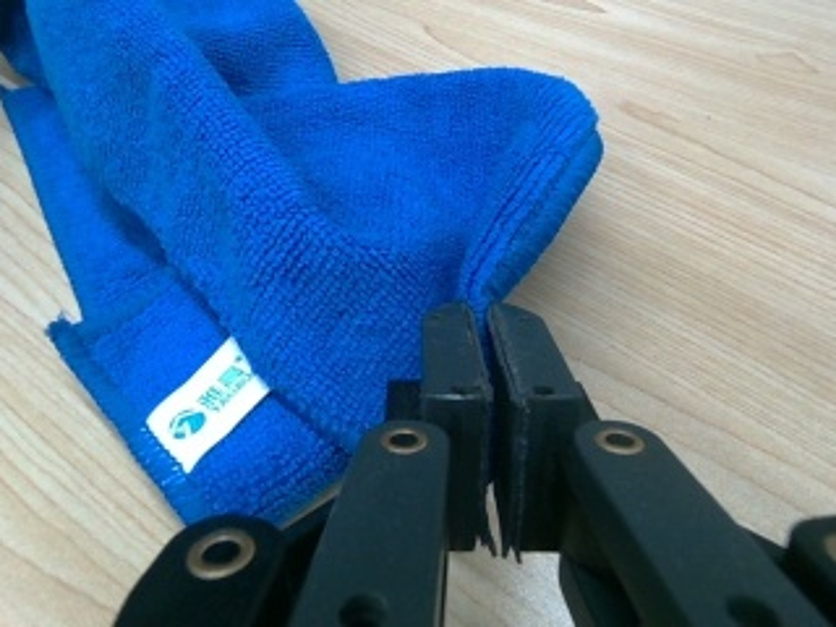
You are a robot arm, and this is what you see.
Considering only the image's vertical axis, to reach the small white label, which way does the cloth at (265, 223) need to move? -> down
camera fixed. does the small white label move left or right to get centred horizontally? -> right
